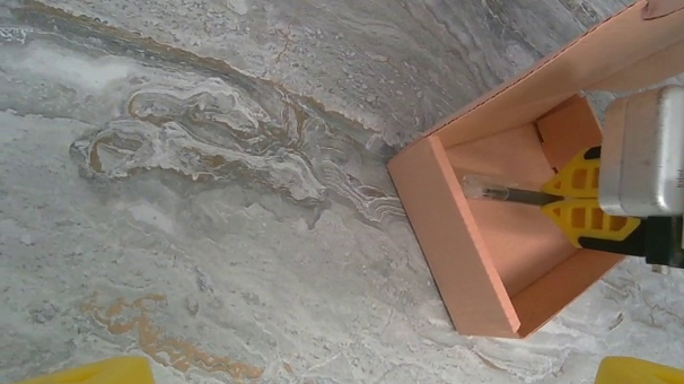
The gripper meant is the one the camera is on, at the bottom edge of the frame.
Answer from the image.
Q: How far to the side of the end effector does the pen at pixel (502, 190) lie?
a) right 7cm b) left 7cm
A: a) right 7cm
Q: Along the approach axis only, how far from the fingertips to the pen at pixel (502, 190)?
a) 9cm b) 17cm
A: b) 17cm
